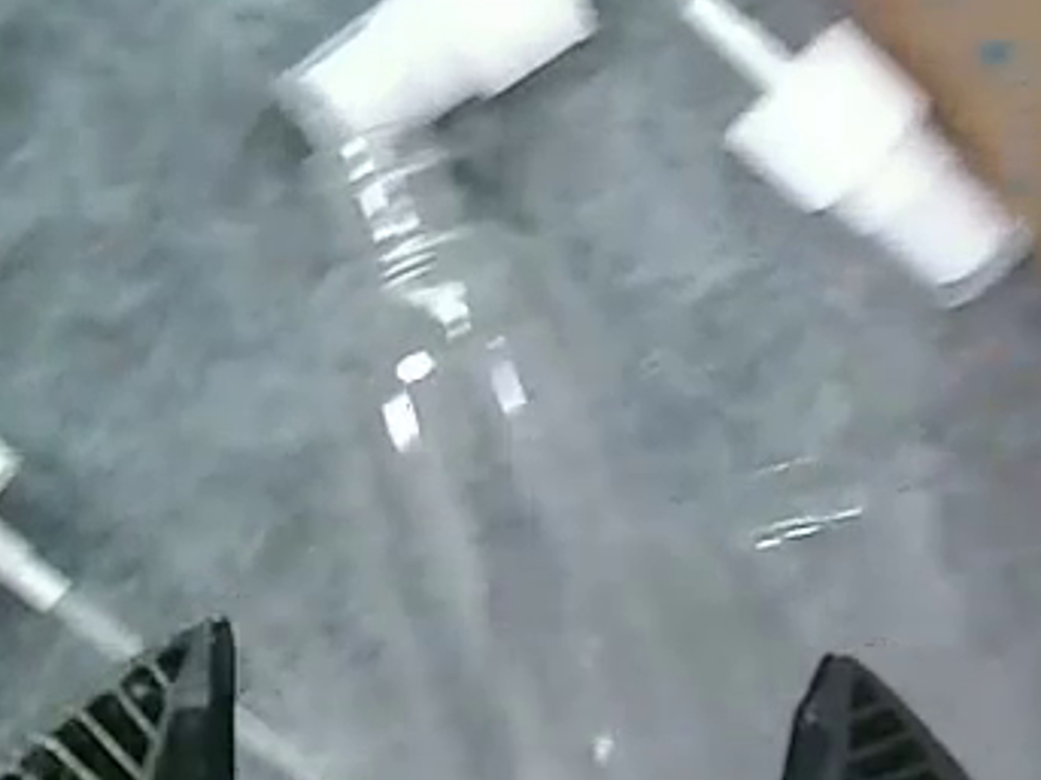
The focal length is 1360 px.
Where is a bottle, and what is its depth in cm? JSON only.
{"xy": [556, 647], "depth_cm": 21.5}
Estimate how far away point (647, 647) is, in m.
0.216
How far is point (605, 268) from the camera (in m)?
0.213
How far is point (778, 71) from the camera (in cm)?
20.9
